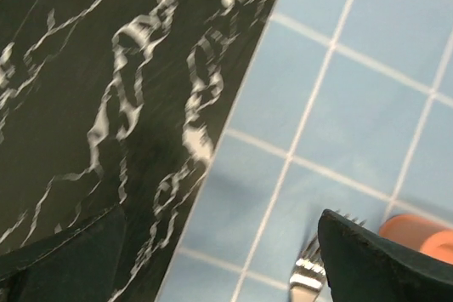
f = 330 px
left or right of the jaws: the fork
right

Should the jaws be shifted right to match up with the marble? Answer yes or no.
No

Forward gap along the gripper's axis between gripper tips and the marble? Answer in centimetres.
9.9

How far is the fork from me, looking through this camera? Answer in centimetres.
22.4

